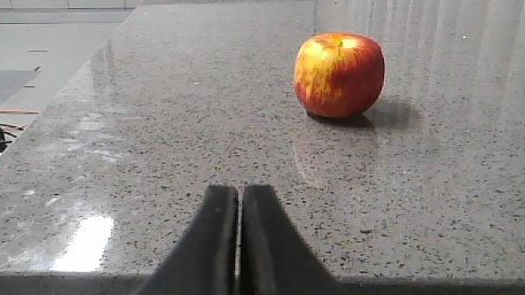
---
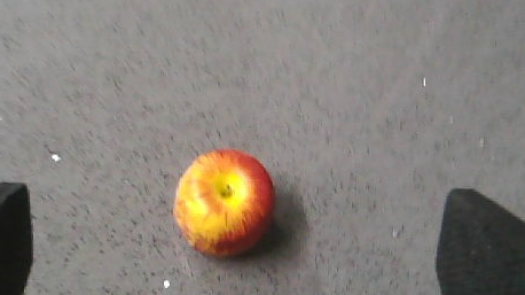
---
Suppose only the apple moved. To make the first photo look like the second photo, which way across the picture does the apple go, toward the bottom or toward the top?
toward the bottom
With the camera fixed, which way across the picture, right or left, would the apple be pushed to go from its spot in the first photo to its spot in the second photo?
left
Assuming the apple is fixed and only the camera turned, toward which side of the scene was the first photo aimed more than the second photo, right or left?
left
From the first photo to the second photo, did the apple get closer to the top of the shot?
no
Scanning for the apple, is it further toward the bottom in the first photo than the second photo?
no
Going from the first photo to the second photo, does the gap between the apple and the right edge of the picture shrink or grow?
grow
